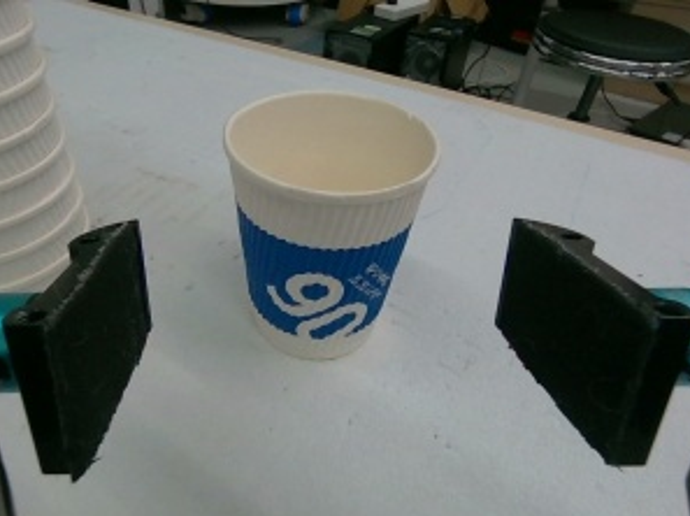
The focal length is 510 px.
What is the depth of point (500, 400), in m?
0.207
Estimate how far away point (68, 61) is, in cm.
48.6
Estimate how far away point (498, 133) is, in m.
0.396
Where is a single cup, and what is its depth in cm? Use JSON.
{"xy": [331, 221], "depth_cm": 15.9}
